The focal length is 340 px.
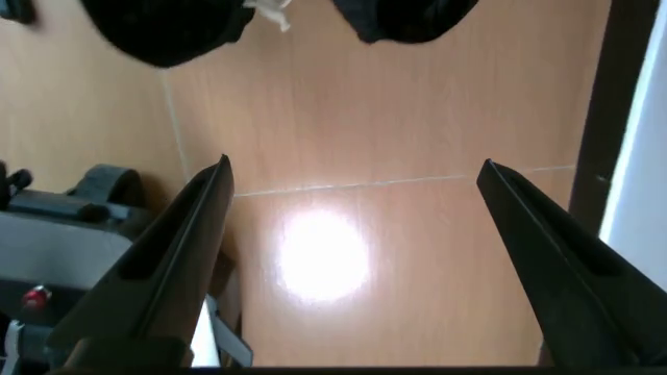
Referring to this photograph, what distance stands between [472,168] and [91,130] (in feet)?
2.222

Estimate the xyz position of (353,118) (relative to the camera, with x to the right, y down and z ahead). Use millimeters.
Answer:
(38, -119, 577)

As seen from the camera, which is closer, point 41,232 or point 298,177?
point 41,232

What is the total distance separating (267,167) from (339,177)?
0.129m

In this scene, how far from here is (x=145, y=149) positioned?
0.575m

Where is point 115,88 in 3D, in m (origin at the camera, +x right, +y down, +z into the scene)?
(-0.354, -0.163, 0.545)

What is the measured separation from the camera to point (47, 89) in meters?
0.541

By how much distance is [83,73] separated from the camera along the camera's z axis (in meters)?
0.537

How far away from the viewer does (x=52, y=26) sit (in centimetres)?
52.1

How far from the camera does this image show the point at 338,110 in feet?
1.881

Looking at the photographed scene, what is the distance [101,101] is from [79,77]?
1.87 inches

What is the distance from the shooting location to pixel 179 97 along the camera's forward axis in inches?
21.78

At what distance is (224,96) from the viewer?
0.558 m

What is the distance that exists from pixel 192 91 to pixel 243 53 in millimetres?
105

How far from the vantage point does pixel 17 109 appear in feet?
1.798

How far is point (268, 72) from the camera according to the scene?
0.552m

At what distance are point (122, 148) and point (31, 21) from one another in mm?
230

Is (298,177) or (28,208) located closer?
(28,208)

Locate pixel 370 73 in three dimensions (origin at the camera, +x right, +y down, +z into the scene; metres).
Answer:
(0.065, -0.191, 0.561)

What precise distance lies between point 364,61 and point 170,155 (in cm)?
36.9
